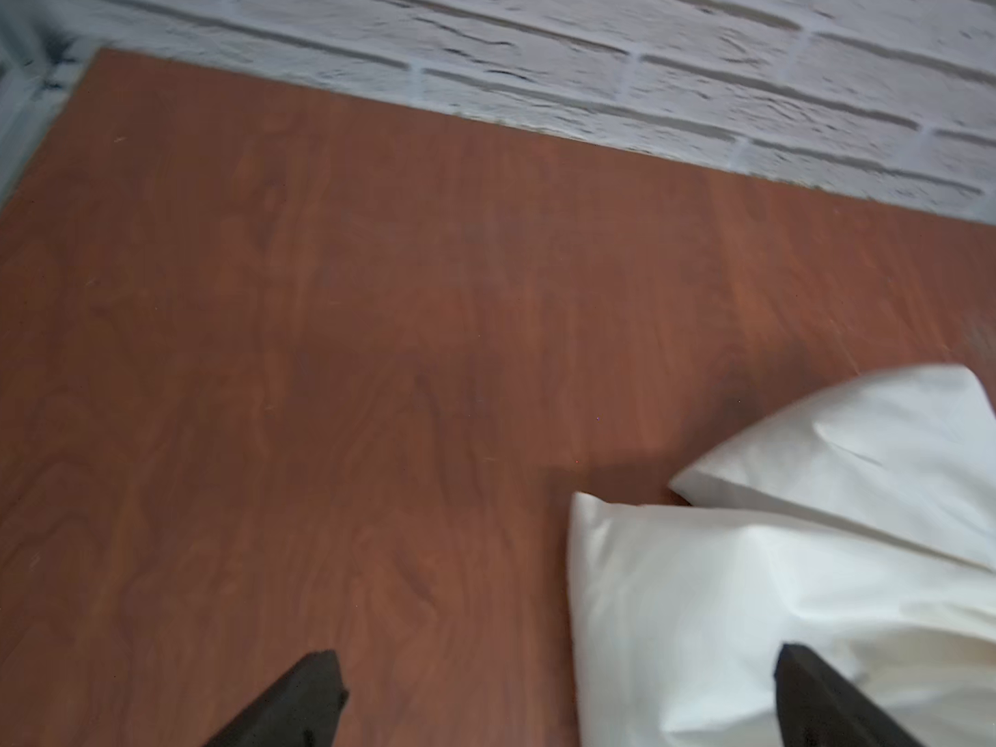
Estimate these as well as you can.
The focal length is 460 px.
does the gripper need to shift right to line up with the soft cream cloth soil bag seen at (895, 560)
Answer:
yes
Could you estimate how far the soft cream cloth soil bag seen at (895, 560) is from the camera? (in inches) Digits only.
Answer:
8.9
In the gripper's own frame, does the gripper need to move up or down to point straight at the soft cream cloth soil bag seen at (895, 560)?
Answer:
down
